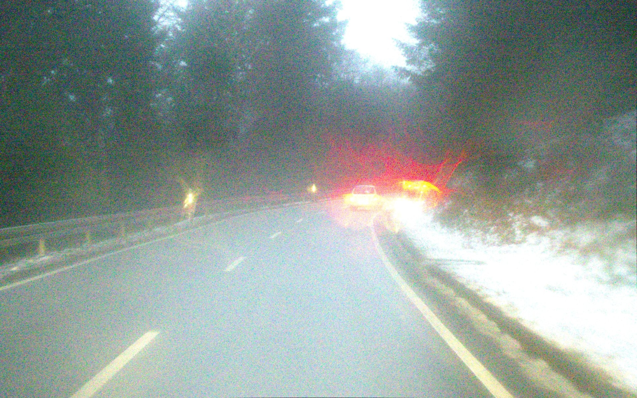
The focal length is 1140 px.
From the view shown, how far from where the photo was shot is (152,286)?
55.6 feet

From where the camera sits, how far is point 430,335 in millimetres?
11659

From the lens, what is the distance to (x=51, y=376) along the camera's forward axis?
8887 millimetres

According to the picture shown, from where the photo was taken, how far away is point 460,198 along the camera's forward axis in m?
50.8

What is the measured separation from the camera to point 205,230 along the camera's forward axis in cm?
3721

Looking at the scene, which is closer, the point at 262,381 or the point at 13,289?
the point at 262,381

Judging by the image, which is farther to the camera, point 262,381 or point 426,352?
point 426,352

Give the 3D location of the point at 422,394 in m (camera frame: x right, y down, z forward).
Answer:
(0.79, 1.47, 8.41)

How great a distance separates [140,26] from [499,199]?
32.8 meters

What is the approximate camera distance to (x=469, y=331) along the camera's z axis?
475 inches

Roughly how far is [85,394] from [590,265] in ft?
42.3

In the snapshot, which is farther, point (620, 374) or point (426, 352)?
point (426, 352)

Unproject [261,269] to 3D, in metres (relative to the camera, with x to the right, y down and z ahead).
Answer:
(-0.98, 1.34, 20.57)

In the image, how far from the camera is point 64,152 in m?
43.7

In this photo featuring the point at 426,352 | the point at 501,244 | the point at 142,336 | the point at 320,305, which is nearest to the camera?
the point at 426,352

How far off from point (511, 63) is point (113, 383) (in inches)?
1278

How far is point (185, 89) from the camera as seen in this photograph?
2287 inches

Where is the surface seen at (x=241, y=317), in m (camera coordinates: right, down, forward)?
(-0.89, 1.45, 13.47)

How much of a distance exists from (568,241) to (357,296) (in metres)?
7.65

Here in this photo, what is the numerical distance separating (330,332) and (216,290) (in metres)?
5.00

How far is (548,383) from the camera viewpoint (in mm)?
9076

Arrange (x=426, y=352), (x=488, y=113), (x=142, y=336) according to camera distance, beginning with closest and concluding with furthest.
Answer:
(x=426, y=352) → (x=142, y=336) → (x=488, y=113)

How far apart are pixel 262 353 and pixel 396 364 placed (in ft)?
4.01
